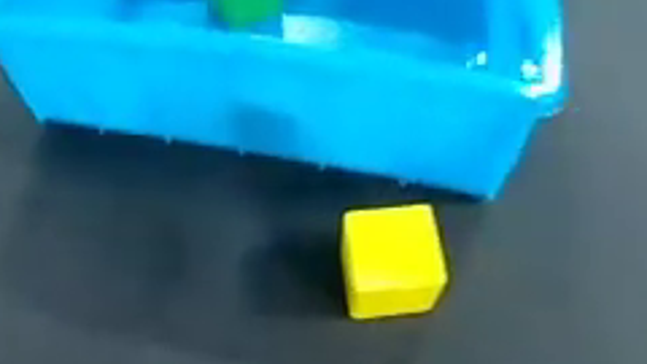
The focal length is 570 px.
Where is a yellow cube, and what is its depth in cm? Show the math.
Position in the image: (394, 260)
Opposite edges: (343, 267), (442, 256)
Size in the image = sqrt((442 - 343)^2 + (267 - 256)^2) = 100 px
Actual size ≈ 3.4 cm
Depth = focal length * actual size / size in the image = 570 * 3.4 / 100 = 19.4 cm
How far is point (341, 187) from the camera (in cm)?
23.7
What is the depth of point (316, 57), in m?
0.176
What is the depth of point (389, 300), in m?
0.192
